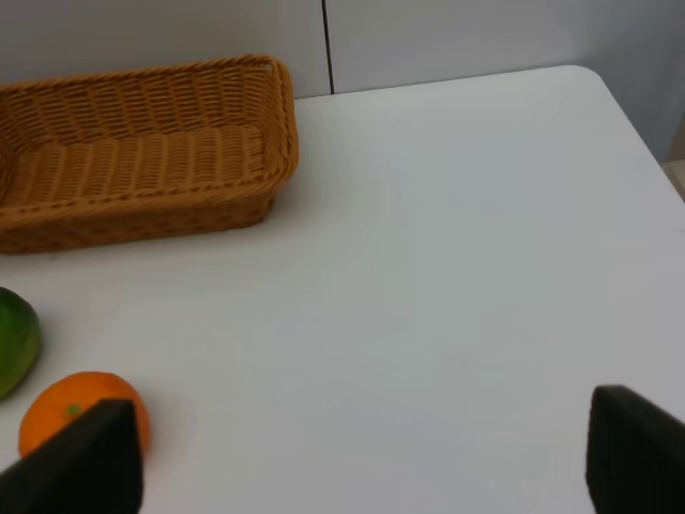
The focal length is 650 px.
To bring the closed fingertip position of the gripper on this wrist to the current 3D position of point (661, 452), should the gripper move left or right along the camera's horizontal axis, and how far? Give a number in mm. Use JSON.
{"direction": "right", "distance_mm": 43}

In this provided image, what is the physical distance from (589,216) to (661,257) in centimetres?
6.4

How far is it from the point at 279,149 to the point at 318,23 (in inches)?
6.56

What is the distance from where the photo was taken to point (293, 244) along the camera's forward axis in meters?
0.532

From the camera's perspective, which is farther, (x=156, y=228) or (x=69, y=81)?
(x=69, y=81)

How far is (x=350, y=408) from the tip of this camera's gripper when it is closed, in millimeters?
310

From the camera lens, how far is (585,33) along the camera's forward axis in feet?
2.177

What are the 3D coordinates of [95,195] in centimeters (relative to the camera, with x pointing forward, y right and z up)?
(59.1, -22.4, 5.6)

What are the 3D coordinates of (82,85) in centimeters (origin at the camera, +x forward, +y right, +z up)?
(60.8, -24.2, 16.0)

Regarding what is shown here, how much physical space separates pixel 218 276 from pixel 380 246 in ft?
0.428

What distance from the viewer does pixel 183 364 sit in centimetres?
45.8

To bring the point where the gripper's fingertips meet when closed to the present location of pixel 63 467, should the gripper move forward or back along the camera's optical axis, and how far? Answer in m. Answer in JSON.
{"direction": "back", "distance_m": 0.028}

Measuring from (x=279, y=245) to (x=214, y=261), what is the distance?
0.177 feet

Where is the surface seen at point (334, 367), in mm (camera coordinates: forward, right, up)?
(445, -7, -75)

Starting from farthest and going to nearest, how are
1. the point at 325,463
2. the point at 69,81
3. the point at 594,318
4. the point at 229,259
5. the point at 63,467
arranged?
the point at 69,81 → the point at 229,259 → the point at 594,318 → the point at 325,463 → the point at 63,467

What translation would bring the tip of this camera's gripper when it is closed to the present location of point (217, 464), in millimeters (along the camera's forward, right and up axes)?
(284, -81, -97)

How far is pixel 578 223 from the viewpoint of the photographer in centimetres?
52.6

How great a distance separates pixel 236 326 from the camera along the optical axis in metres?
0.479

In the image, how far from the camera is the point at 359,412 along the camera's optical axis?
1.376 feet

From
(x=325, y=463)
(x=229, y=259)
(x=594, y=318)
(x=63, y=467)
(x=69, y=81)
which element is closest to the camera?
(x=63, y=467)

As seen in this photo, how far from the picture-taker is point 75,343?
478mm

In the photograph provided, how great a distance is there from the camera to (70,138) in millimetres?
640

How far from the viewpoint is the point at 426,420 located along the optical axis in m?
0.411

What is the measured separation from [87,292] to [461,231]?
11.79 inches

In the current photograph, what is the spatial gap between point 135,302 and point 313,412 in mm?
173

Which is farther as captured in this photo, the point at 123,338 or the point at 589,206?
the point at 589,206

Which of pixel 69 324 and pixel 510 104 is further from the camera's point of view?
pixel 510 104
